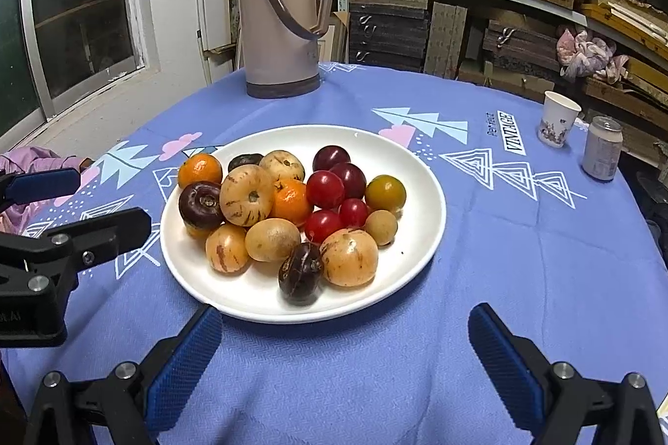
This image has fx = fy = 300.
> What does the red tomato at pixel column 325, row 186 measure across? No need to be exact.
I'd estimate 31 millimeters.
> How far is the paper cup at pixel column 560, row 111 to the red tomato at pixel column 325, row 186? No need to be exact.
424 millimeters
> Which of the paper cup and the white plate is at the front, depth-wise?
It looks like the white plate is nearer.
